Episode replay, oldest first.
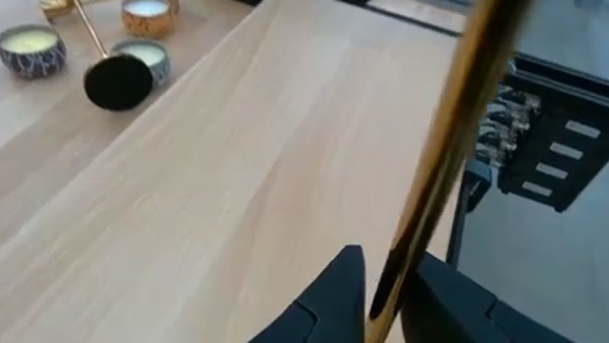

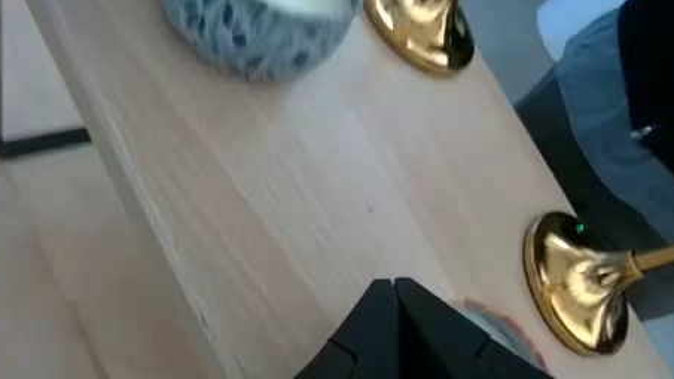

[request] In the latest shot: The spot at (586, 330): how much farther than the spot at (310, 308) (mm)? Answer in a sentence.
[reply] The gap is 56 millimetres.
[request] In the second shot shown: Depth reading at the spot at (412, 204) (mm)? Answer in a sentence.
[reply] It's 181 millimetres away.
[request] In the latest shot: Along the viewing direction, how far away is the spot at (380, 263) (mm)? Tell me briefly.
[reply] Estimated at 161 millimetres.
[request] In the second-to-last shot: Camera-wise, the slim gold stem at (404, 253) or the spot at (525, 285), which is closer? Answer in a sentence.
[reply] The slim gold stem at (404, 253) sits closer.
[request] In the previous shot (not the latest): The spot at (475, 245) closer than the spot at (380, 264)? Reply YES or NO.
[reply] NO
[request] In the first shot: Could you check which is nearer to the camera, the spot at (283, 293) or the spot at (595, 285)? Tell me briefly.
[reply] Closer: the spot at (283, 293)
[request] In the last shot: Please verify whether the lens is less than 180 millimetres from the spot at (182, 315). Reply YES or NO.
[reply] YES
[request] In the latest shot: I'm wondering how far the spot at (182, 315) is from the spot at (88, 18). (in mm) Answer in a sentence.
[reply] I get 90 millimetres.
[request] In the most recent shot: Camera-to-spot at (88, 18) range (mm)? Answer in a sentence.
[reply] That's 141 millimetres.
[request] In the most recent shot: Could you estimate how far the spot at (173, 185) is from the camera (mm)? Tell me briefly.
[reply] Estimated at 133 millimetres.
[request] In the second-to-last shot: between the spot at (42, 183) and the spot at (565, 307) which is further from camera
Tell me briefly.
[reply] Probably the spot at (565, 307).
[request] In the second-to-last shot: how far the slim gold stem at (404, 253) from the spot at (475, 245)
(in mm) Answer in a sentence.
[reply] I get 1550 millimetres.
